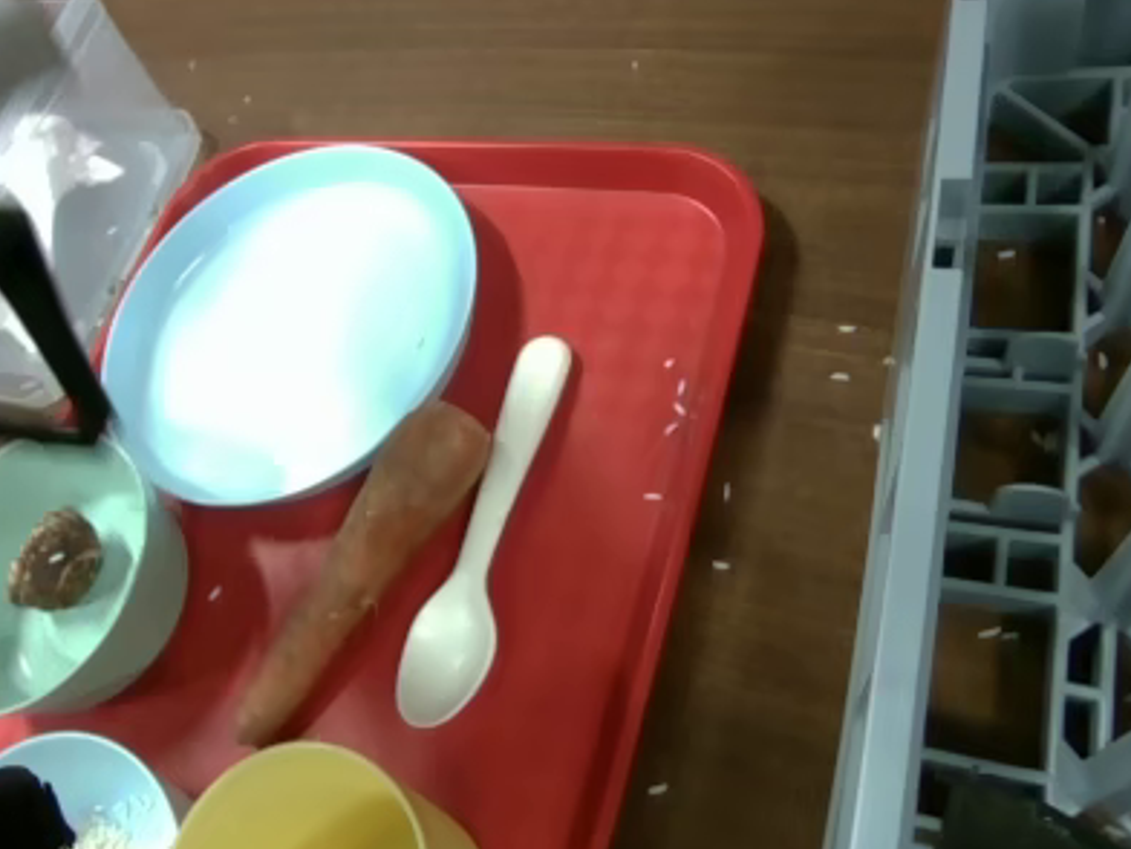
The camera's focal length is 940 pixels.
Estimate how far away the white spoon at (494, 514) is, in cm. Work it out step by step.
True span ~ 15.5 cm
Edges: (424, 725), (553, 339)
Span in pixels = sqrt((553 - 424)**2 + (725 - 339)**2) = 407 px
Distance from the camera = focal length * true span / span in pixels = 940 * 15.5 / 407 = 35.8 cm
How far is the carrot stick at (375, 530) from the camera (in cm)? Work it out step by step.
True span ~ 12.9 cm
Edges: (246, 693), (468, 415)
Span in pixels = sqrt((468 - 246)**2 + (693 - 415)**2) = 356 px
Distance from the camera = focal length * true span / span in pixels = 940 * 12.9 / 356 = 34.1 cm
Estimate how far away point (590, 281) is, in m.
0.388
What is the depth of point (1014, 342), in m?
0.300
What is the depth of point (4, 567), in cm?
40.3
